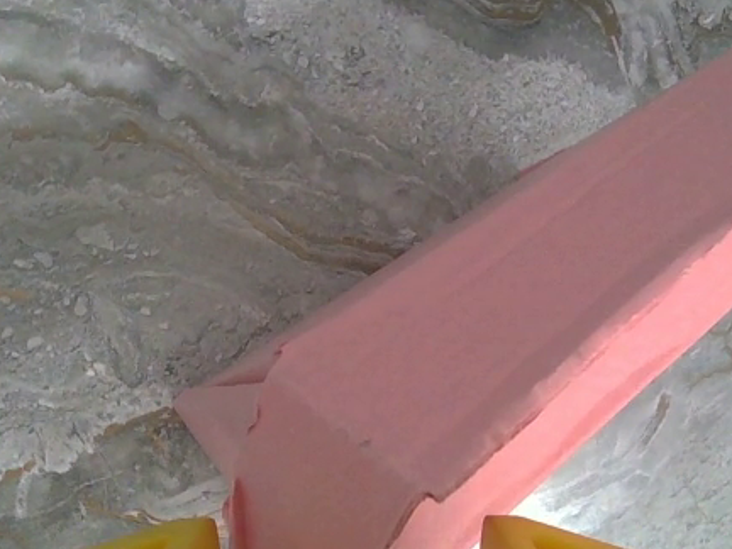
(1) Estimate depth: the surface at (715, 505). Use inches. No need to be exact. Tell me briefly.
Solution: Approximately 11 inches.
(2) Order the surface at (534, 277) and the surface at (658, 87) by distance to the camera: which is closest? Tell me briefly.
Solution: Looks like the surface at (534, 277).
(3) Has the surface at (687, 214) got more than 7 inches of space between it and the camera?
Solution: no
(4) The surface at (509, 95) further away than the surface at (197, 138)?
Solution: yes
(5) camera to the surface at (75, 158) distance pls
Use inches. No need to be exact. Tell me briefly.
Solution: Estimated at 8 inches.
